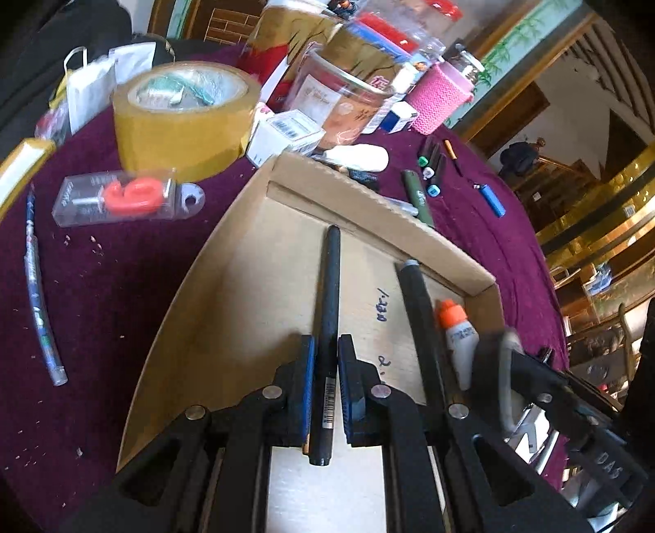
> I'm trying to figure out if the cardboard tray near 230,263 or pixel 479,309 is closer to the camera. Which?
cardboard tray near 230,263
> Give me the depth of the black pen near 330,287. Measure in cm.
14.3
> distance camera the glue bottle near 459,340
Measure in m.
0.155
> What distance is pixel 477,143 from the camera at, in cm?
372.7
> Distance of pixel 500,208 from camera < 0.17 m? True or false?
False
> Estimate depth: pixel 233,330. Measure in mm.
117
